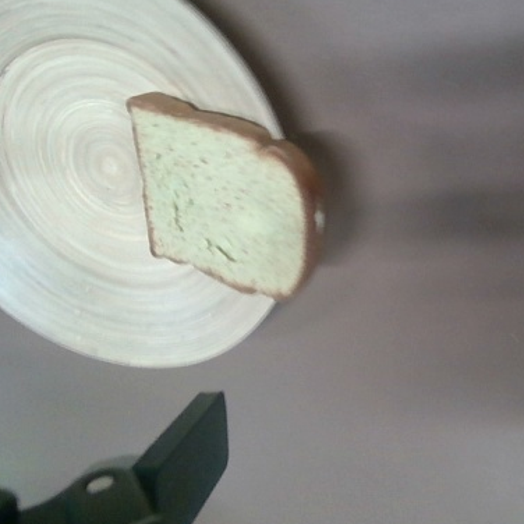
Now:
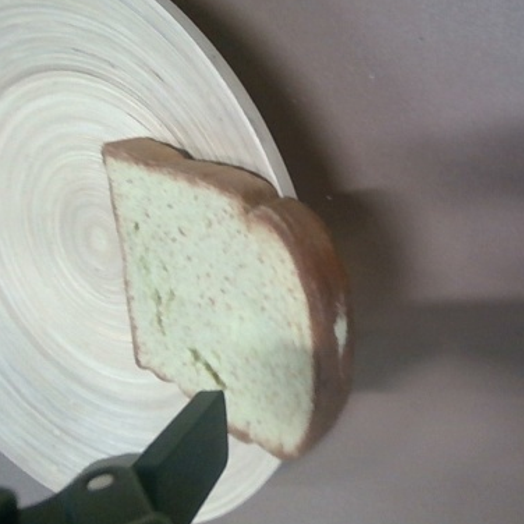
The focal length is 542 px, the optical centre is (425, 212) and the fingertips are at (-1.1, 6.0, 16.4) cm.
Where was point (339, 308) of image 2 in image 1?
[318, 205]
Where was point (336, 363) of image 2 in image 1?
[315, 238]
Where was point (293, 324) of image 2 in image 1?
[291, 215]
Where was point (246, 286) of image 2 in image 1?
[257, 194]
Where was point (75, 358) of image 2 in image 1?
[88, 256]
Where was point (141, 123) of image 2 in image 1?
[152, 81]
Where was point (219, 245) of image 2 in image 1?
[236, 169]
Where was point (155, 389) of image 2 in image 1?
[160, 274]
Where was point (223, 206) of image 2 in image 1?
[241, 145]
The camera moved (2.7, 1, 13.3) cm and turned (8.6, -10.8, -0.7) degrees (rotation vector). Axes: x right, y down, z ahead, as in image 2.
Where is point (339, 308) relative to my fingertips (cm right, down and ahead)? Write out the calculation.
Same point in image 1: (318, 205)
Lens distortion: small
With the camera's turn undone = (318, 205) rotated by (-8.6, 10.8, 0.7) degrees = (421, 286)
Disparity in x = 421 - 339 = 82 px
Pixels from centre = 421 - 425 = -4 px
Depth = (focal length * move right - pixels from centre * move ahead) / disparity = (542 * 2.7 - (-4) * 13.3) / 82 = (1463.4 - (-53.2)) / 82 = 1516.6 / 82 = 18.5 cm
Right of the camera = (x - centre x) * depth / focal length = (339 - 425) * 18.5 / 542 = -2.9 cm
Down from the camera = (y - centre y) * depth / focal length = (308 - 212) * 18.5 / 542 = 3.3 cm
From the fingertips = (right, down, depth) - fingertips = (-2.9, 3.3, 18.5) - (-1.1, 6.0, 16.4) = (-1.8, -2.7, 2.1) cm
If I closed now, would that point be between the fingertips? no
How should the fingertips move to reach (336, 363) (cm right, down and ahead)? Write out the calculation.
Same point in image 1: (315, 238)
Lens distortion: small
With the camera's turn undone = (315, 238) rotated by (-8.6, 10.8, 0.7) degrees = (417, 319)
Disparity in x = 417 - 336 = 81 px
Pixels from centre = 417 - 425 = -8 px
Depth = (focal length * move right - pixels from centre * move ahead) / disparity = (542 * 2.7 - (-8) * 13.3) / 81 = (1463.4 - (-106.4)) / 81 = 1569.8 / 81 = 19.4 cm
Right of the camera = (x - centre x) * depth / focal length = (336 - 425) * 19.4 / 542 = -3.2 cm
Down from the camera = (y - centre y) * depth / focal length = (363 - 212) * 19.4 / 542 = 5.4 cm
From the fingertips = (right, down, depth) - fingertips = (-3.2, 5.4, 19.4) - (-1.1, 6.0, 16.4) = (-2.1, -0.6, 3.0) cm
If I closed now, would that point be between the fingertips? no
